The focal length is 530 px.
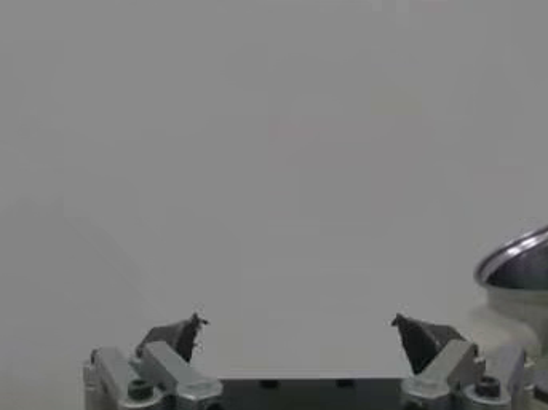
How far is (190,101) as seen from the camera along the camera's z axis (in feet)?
2.115

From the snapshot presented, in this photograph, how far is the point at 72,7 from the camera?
63.9 centimetres

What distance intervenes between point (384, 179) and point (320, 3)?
225 mm

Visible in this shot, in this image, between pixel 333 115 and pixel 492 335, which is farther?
pixel 333 115

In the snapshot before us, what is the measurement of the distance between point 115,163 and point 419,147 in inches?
14.72

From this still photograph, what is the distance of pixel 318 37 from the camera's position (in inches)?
25.13

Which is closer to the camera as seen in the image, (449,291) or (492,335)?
(492,335)

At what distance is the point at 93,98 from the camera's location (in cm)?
64.6

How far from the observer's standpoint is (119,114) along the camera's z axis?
646mm

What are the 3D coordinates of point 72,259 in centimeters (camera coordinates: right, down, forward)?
(-25.2, 6.8, 65.5)

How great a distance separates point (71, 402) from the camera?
0.665 m

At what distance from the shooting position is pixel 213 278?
0.656 meters

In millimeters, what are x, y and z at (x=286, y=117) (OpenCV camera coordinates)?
(15, -107, 646)

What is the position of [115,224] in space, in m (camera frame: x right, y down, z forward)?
(-0.197, 0.024, 0.653)

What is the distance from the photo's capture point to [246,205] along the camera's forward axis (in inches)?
25.64

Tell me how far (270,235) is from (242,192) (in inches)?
2.52

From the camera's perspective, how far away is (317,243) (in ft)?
2.148

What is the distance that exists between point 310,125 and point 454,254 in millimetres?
239

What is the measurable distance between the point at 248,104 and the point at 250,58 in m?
0.056

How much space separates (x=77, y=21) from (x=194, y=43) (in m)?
0.145
